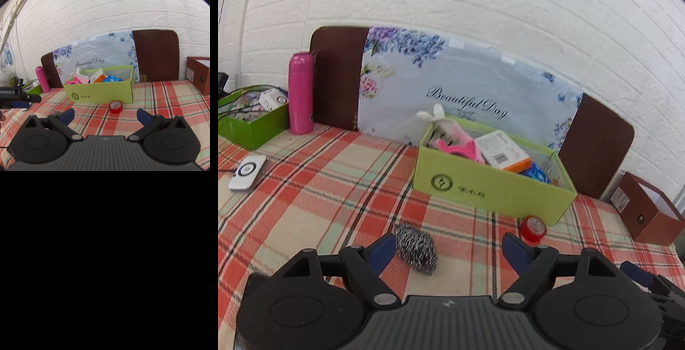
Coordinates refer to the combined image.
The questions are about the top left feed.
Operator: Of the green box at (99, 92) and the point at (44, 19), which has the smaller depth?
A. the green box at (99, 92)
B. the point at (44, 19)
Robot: A.
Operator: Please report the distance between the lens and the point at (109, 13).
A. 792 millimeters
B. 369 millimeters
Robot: B.
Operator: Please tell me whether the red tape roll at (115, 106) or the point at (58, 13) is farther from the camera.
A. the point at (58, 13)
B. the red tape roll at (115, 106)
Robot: A.
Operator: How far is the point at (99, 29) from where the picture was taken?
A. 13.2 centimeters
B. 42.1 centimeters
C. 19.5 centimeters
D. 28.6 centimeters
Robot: B.
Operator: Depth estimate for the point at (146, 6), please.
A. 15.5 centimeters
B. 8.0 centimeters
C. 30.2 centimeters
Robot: C.
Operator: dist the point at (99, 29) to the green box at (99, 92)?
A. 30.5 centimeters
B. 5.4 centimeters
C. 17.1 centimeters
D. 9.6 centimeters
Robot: A.
